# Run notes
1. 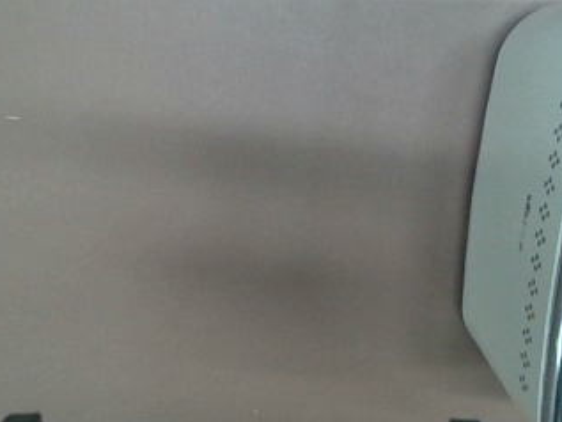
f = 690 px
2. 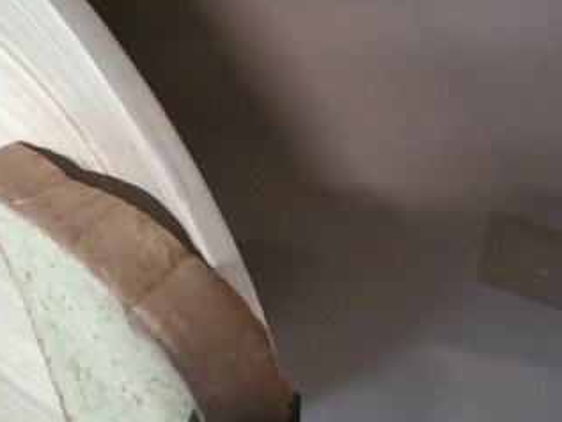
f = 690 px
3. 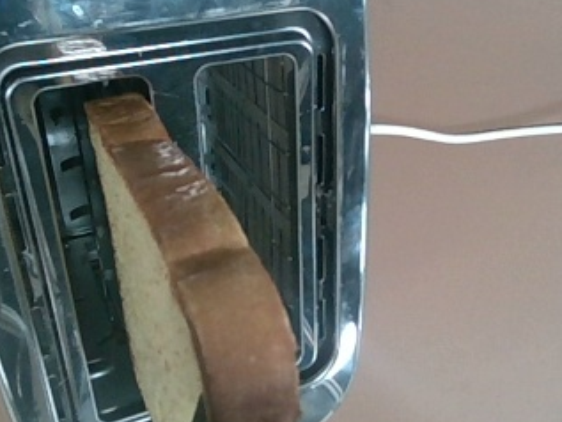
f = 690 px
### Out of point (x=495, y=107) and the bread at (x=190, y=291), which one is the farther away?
point (x=495, y=107)

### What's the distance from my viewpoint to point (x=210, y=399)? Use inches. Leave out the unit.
5.2

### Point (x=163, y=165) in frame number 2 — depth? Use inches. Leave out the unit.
5.5

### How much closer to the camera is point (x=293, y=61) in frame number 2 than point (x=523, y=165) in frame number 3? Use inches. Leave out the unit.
15.7

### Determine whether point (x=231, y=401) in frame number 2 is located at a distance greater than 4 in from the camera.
yes

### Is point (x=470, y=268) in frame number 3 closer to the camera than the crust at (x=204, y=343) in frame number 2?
no

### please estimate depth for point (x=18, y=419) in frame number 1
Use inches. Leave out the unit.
5.8

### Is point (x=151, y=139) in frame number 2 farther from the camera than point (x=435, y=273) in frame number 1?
no

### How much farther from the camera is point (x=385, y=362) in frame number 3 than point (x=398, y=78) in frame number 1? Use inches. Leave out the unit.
5.4

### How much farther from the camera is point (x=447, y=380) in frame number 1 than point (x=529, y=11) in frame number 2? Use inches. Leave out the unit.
15.1

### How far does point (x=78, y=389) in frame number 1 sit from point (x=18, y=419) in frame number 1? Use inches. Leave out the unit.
15.6

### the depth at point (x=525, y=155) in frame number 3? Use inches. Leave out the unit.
22.3

